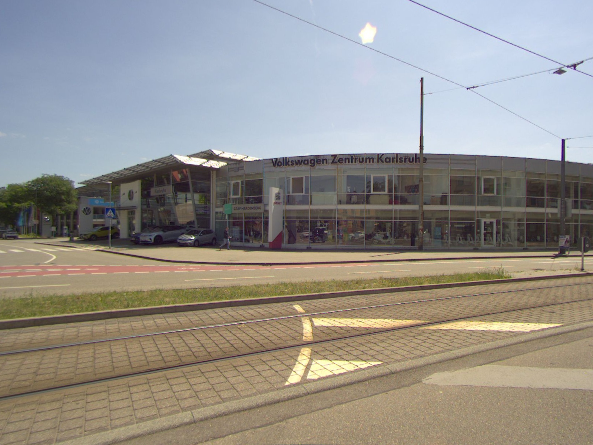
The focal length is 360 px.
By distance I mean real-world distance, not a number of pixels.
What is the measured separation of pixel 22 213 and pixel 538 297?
88.0m

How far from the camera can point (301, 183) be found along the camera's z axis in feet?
111

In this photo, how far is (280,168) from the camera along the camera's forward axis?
31190 mm

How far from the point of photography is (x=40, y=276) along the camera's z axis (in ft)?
36.6

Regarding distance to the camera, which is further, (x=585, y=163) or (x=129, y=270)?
(x=585, y=163)

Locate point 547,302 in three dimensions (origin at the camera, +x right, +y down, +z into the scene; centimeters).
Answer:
(500, 152, 712)

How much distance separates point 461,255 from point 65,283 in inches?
792

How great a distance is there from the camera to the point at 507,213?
3014 centimetres

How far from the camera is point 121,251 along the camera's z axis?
80.8ft

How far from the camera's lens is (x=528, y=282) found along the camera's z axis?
32.4 feet

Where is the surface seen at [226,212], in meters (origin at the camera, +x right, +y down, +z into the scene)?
(-6.51, -0.87, 34.04)

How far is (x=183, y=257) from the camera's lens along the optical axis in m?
19.2

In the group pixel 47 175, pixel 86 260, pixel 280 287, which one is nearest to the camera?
pixel 280 287

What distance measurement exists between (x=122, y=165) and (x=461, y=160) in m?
31.8

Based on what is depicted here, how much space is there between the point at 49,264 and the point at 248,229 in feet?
62.2

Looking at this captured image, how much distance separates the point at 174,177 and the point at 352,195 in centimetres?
2451

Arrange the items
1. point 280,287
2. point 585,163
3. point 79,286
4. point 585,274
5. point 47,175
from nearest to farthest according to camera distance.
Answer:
1. point 280,287
2. point 79,286
3. point 585,274
4. point 585,163
5. point 47,175

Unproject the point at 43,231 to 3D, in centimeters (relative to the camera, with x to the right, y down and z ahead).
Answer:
(-4798, 156, 7037)

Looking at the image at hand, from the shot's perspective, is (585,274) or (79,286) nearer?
(79,286)

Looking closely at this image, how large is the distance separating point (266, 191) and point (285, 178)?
2.03 m

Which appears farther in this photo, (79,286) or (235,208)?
(235,208)

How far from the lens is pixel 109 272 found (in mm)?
12698

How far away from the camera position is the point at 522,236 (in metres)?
29.0
